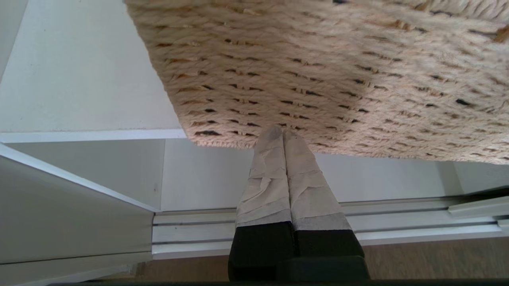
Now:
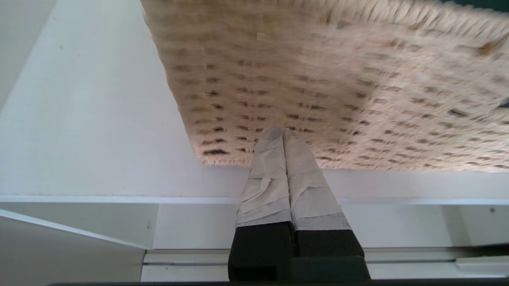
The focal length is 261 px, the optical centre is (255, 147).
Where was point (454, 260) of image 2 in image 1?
[446, 208]
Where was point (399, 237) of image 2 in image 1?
[395, 189]
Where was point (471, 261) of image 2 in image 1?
[461, 207]
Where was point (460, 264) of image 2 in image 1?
[452, 211]
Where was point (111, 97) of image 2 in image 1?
[117, 44]
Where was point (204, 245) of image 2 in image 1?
[210, 205]
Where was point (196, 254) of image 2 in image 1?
[203, 214]
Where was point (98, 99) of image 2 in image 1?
[104, 46]
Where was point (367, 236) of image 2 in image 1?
[365, 189]
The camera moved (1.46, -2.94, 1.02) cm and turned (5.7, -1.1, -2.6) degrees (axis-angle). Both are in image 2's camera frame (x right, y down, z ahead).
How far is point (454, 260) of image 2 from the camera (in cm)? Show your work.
In image 1: (446, 208)
Lens distortion: small
Corrected for the turn = (446, 208) rotated by (-5.7, 1.1, 2.6) degrees = (456, 246)
Disparity in y = 246 - 260 = -14 px
Pixels from centre = 246 - 147 = 99 px
Depth = (focal length * move down - pixels from centre * move ahead) / disparity = (261 * (-2.94) - 99 * 1.02) / (-14) = (-767.34 - 100.98) / (-14) = -868.32 / (-14) = 62.0 cm
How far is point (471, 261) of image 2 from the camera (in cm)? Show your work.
In image 1: (461, 207)
Lens distortion: small
Corrected for the turn = (461, 207) rotated by (-5.7, 1.1, 2.6) degrees = (472, 246)
Disparity in y = 246 - 261 = -15 px
Pixels from centre = 246 - 147 = 99 px
Depth = (focal length * move down - pixels from centre * move ahead) / disparity = (261 * (-2.94) - 99 * 1.02) / (-15) = (-767.34 - 100.98) / (-15) = -868.32 / (-15) = 57.9 cm
